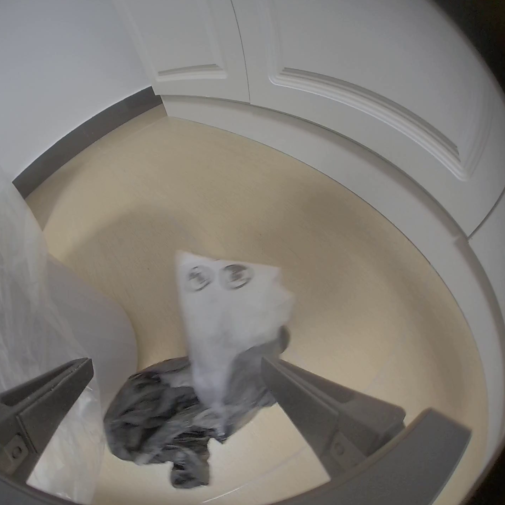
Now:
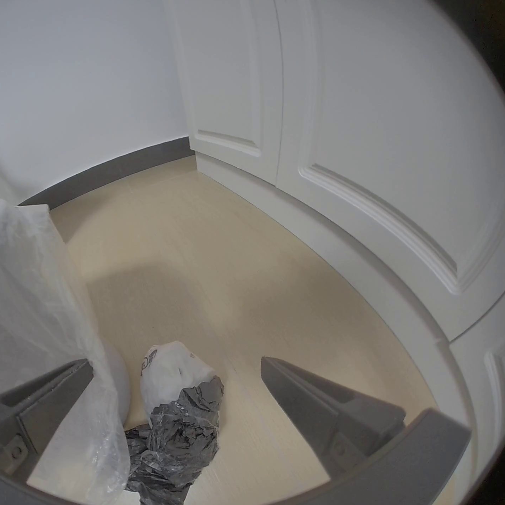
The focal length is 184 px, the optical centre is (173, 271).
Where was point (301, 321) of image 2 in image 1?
[307, 231]
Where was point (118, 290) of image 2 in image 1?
[106, 244]
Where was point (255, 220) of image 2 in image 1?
[237, 145]
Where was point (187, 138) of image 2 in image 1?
[150, 88]
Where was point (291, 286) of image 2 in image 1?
[289, 199]
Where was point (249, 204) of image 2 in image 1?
[228, 133]
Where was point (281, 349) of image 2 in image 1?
[292, 262]
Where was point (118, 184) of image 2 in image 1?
[89, 150]
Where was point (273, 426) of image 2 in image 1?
[302, 349]
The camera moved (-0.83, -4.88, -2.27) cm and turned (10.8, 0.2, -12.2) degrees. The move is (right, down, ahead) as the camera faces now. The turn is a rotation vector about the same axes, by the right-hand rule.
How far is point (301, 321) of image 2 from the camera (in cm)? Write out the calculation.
Same point in image 1: (307, 231)
Lens distortion: too large to triangulate
Depth by eye: about 23.6 cm
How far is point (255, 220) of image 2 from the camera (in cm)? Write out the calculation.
Same point in image 1: (237, 145)
Lens distortion: too large to triangulate
Depth by eye: about 40.2 cm
